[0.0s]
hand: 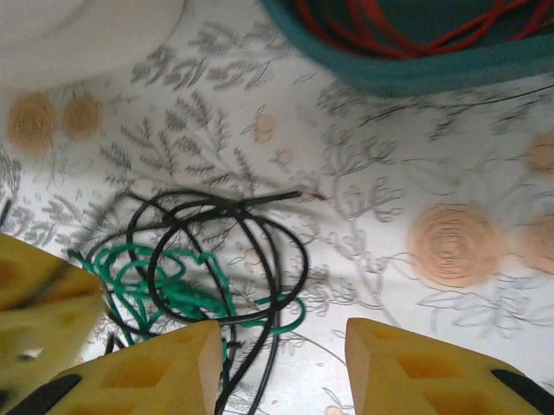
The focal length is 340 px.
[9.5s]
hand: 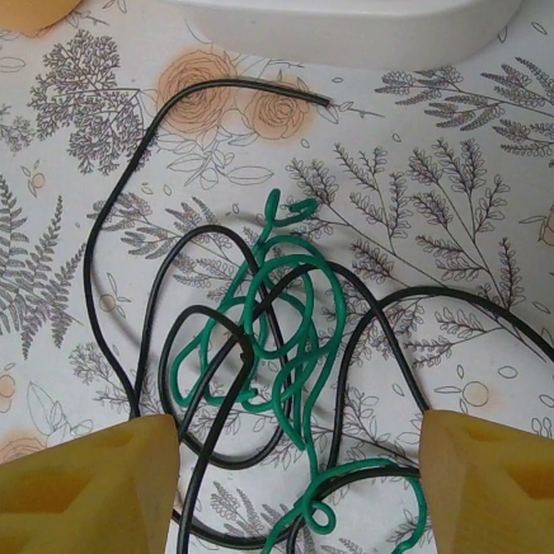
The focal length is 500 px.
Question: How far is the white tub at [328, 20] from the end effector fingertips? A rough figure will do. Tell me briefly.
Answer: 12 centimeters.

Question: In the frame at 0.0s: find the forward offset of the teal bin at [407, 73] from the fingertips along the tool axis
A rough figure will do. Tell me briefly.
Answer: Something like 3 centimeters.

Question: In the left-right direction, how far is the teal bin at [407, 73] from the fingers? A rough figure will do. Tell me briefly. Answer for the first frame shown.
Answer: Approximately 3 centimeters right.

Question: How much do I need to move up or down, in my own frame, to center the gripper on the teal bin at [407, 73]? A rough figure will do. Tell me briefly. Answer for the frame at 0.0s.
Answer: Approximately 7 centimeters up.

